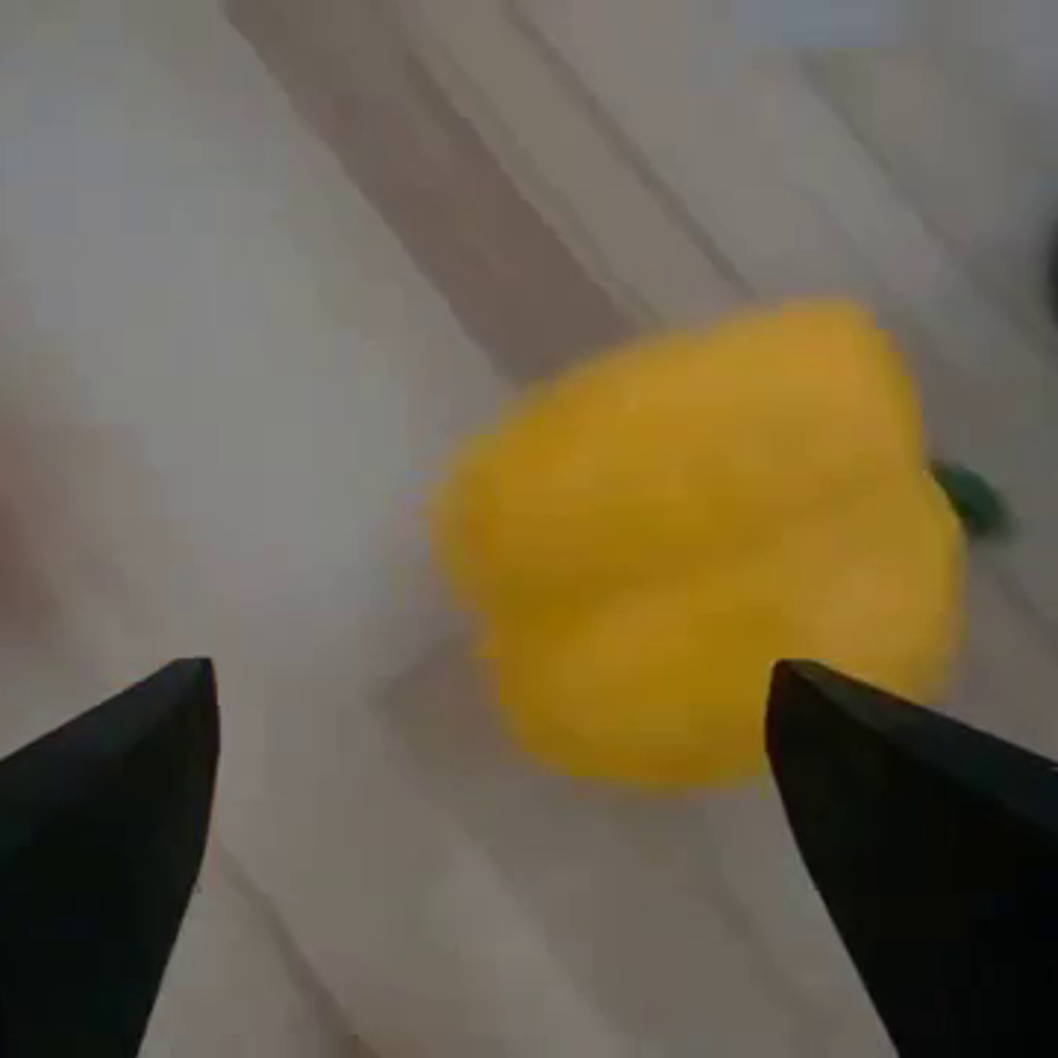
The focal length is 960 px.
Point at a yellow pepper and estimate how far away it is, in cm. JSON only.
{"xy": [700, 545], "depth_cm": 14.6}
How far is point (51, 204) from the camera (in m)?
0.23
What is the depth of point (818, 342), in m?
0.15
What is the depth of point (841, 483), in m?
0.14
